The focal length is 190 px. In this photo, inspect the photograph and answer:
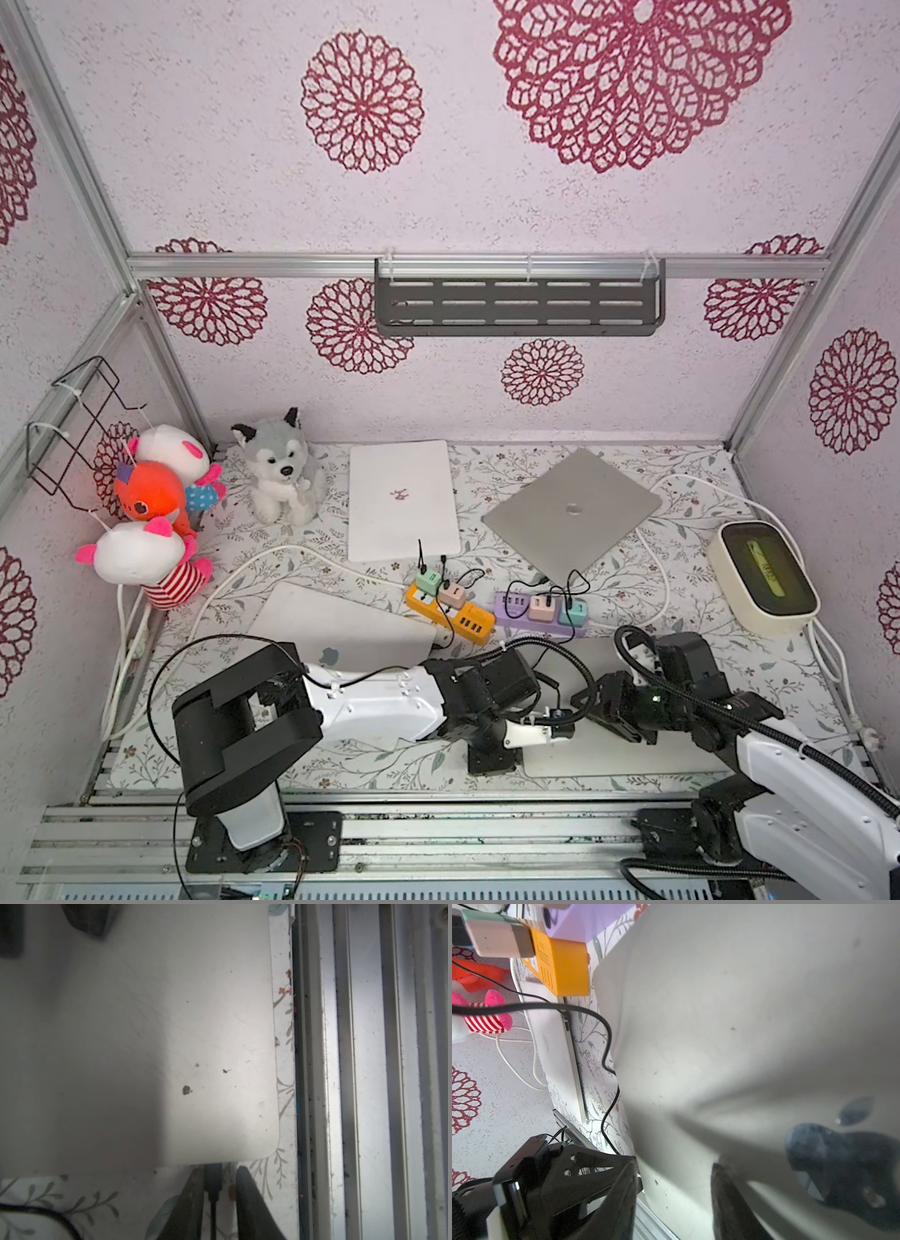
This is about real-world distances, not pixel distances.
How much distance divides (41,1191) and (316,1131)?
14.8 cm

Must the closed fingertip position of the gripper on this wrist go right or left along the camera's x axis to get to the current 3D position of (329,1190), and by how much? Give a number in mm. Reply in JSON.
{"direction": "right", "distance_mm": 58}

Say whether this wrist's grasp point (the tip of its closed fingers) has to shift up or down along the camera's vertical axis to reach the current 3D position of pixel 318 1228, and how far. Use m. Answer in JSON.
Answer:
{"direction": "down", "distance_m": 0.034}

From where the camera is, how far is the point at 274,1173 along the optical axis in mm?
103

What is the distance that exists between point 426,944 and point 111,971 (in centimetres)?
17.5

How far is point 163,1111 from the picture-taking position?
0.295ft

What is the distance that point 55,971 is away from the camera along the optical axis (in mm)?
89

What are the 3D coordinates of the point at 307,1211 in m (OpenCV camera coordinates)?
(0.049, 0.077, 0.111)

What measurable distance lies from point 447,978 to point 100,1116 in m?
0.203

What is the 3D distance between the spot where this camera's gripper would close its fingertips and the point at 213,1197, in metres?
0.012

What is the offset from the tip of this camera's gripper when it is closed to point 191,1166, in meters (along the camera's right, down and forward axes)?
(-0.018, -0.003, 0.004)

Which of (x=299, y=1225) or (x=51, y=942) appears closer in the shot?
(x=51, y=942)

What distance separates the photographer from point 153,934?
3.63 inches

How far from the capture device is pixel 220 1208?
0.332ft

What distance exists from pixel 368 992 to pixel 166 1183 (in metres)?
0.151

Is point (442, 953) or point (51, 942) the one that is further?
point (442, 953)

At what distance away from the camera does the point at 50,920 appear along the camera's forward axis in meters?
0.088

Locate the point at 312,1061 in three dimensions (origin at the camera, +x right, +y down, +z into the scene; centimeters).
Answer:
(5.3, -0.6, 11.1)

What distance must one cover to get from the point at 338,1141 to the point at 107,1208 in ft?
0.422

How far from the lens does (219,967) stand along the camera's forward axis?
94 mm

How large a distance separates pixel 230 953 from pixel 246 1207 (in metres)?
0.107

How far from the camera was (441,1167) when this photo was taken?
10.7 centimetres

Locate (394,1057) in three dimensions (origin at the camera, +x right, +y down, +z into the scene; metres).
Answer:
(0.101, -0.008, 0.110)

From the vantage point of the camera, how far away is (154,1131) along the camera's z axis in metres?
0.089

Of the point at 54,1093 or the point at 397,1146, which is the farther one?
the point at 397,1146
